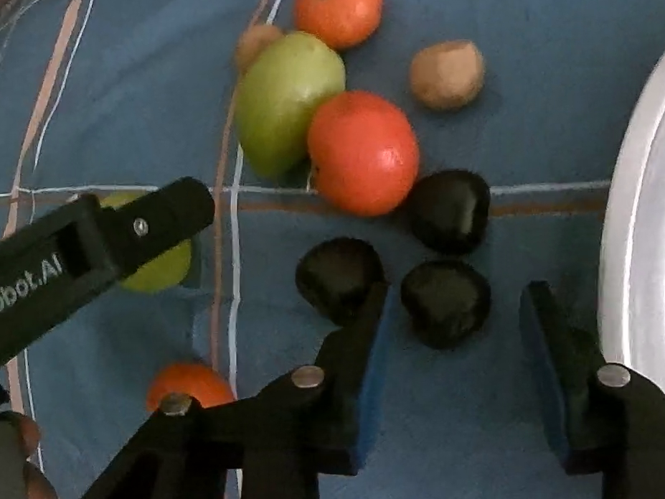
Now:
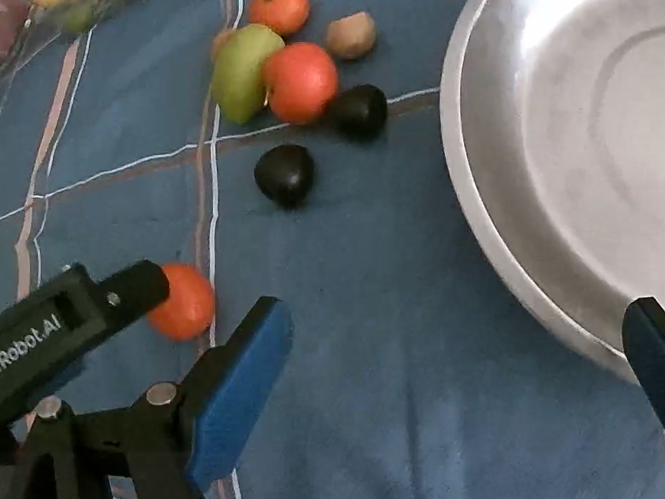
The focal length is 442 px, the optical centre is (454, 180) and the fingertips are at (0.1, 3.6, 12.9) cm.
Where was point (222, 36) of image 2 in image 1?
[254, 33]
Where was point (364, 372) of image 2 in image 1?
out of view
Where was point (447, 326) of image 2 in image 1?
out of view
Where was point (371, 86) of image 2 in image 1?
[470, 173]
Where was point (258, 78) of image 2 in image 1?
[304, 131]
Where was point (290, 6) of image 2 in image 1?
[356, 8]
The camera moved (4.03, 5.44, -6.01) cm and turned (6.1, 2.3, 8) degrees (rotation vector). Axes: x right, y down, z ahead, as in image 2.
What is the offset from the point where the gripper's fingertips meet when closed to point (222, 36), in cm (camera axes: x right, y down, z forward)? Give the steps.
Match in image 1: (254, 33)
Lens distortion: too large to triangulate
Depth by eye ≈ 22.3 cm
Right of the camera ≈ -13.6 cm
Down from the camera ≈ -8.4 cm
Offset = (right, down, depth) - fingertips = (-13.6, -8.4, 22.3) - (0.1, 3.6, 12.9) = (-13.7, -12.0, 9.4) cm
Between the fingers? no
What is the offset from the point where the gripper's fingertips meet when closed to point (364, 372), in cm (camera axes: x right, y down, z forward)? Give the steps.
Match in image 1: out of view, so can't triangulate
Depth by eye ≈ 16.2 cm
Right of the camera ≈ -3.6 cm
Down from the camera ≈ 7.7 cm
Offset = (right, down, depth) - fingertips = (-3.6, 7.7, 16.2) - (0.1, 3.6, 12.9) = (-3.7, 4.1, 3.3) cm
Between the fingers? no
